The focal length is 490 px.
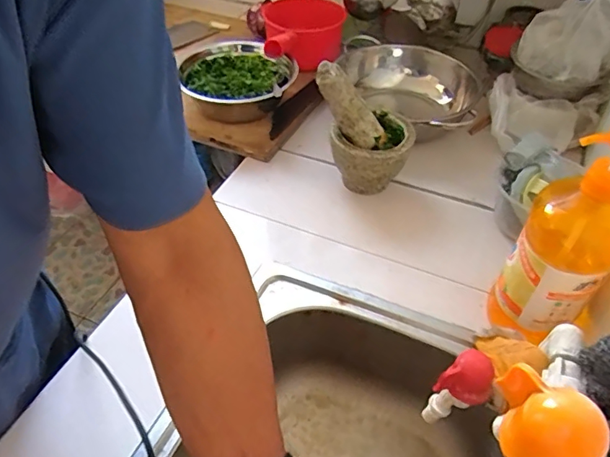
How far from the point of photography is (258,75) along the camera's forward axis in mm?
866

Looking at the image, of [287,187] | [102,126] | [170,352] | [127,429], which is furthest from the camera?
[287,187]

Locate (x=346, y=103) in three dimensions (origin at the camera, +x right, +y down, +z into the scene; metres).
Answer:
(0.057, -0.170, 0.664)

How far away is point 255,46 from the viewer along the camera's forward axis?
0.878m

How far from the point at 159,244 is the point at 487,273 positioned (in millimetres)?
480

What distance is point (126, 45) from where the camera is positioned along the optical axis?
259 mm

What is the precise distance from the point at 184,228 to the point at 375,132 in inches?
17.53

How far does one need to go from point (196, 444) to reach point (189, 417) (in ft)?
0.063

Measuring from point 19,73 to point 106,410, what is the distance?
422 millimetres

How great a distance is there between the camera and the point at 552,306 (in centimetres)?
51.3

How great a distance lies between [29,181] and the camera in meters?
0.281

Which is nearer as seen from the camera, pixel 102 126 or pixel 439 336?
pixel 102 126

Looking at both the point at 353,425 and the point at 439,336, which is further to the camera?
the point at 353,425

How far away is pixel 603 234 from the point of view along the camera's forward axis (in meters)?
0.491

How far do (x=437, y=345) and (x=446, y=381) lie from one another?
128 mm

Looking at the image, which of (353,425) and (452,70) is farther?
(452,70)

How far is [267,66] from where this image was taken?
897 millimetres

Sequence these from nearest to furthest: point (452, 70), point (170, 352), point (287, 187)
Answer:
1. point (170, 352)
2. point (287, 187)
3. point (452, 70)

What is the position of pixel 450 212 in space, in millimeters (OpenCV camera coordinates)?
(224, -24, 753)

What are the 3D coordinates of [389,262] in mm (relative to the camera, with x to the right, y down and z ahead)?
(115, 47, 667)

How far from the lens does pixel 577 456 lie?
8.41 inches

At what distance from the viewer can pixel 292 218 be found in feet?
2.388

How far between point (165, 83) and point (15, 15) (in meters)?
0.085
